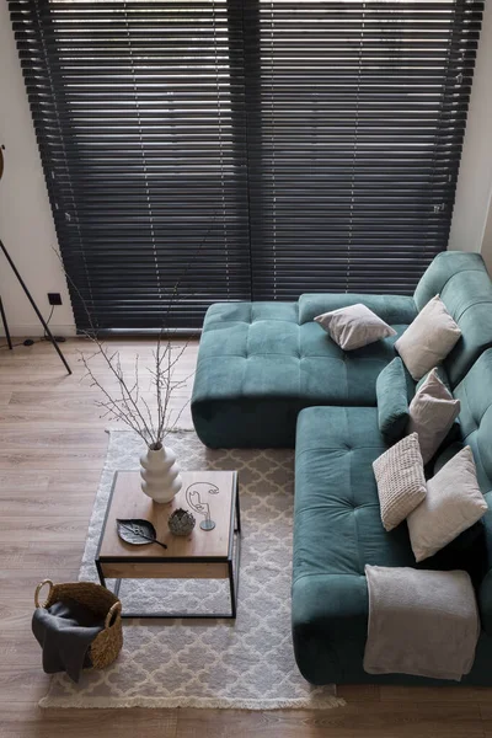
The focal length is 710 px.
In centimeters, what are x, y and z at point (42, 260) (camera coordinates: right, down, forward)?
(-132, -71, 462)

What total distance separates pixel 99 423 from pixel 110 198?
141 centimetres

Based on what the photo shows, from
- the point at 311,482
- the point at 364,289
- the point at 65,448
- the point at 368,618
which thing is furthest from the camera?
the point at 364,289

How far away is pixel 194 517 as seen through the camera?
9.52ft

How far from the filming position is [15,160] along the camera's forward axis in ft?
14.2

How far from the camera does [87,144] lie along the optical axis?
13.9 feet

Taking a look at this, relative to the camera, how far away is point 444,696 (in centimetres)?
268

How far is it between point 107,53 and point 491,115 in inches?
86.7

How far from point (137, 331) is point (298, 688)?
2773mm

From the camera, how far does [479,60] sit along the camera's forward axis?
12.9ft

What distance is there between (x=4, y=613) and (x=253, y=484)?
1.30 metres

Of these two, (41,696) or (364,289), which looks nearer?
(41,696)

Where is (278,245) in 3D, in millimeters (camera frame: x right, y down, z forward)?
(207, -785, 4508)

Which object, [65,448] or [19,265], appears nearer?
[65,448]

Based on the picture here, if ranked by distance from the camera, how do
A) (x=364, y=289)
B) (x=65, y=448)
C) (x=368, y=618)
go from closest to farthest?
(x=368, y=618) → (x=65, y=448) → (x=364, y=289)

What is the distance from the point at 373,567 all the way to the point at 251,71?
281 cm

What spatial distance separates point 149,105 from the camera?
4113 mm

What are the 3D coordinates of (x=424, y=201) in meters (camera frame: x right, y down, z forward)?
(1.09, -1.03, 4.34)

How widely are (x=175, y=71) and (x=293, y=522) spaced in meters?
2.57

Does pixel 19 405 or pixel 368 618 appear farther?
pixel 19 405

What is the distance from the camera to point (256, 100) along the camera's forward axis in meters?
4.07

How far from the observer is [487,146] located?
13.6ft

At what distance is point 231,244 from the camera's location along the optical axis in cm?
452
